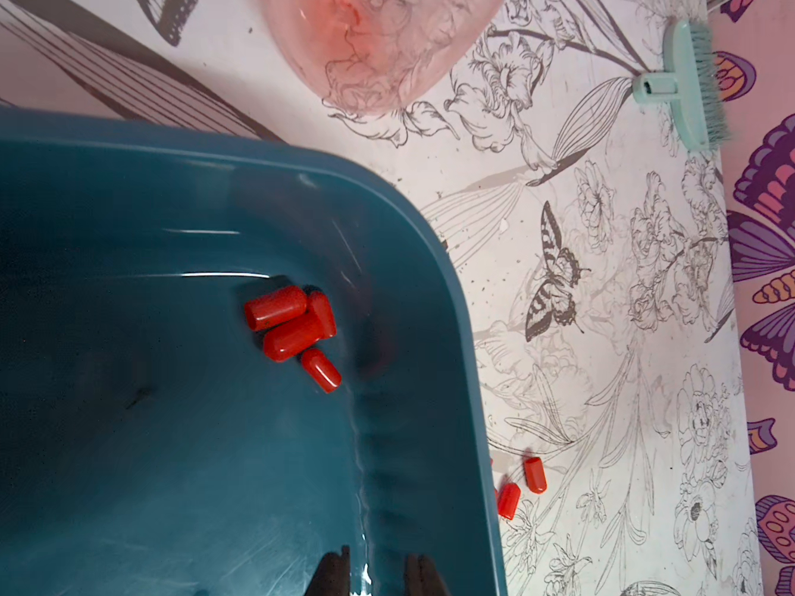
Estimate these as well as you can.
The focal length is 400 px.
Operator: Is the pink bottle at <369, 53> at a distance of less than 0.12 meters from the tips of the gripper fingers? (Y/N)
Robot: N
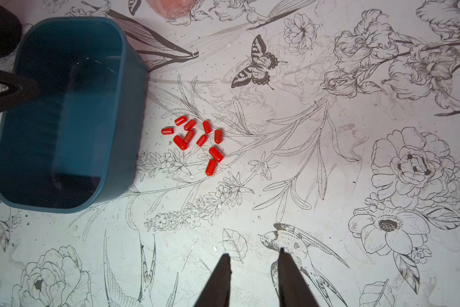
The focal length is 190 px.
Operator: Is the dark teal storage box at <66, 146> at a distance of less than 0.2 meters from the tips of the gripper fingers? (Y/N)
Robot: N
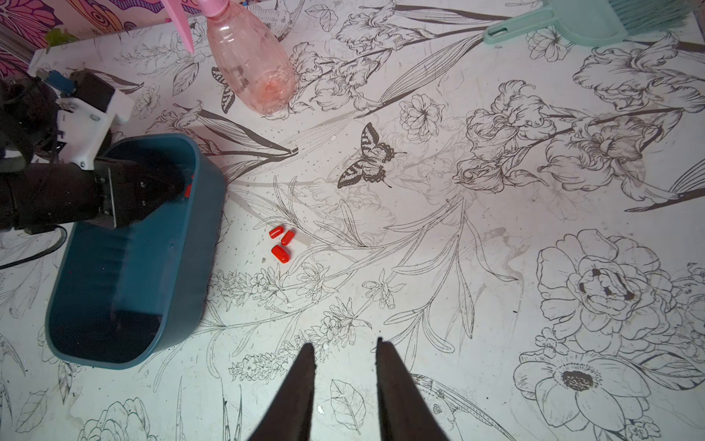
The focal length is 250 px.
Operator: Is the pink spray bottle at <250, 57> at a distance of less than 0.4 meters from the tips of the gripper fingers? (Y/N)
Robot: Y
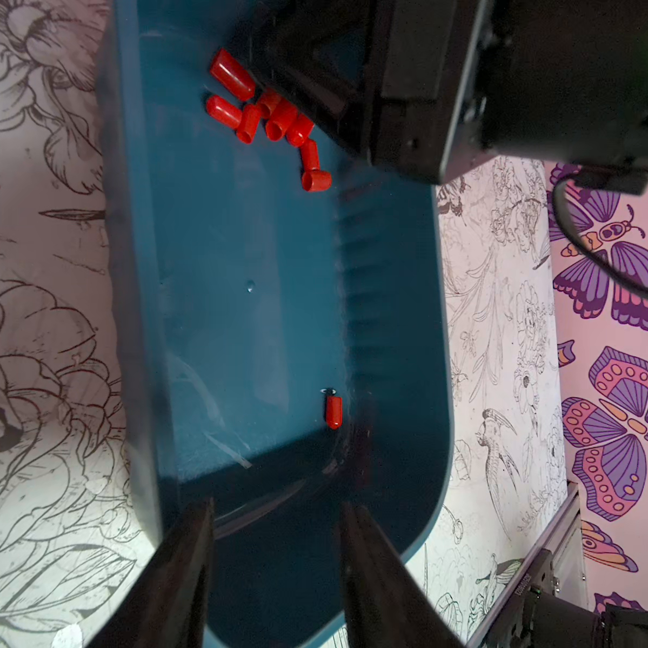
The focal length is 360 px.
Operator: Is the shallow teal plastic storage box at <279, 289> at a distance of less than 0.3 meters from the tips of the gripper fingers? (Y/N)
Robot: Y
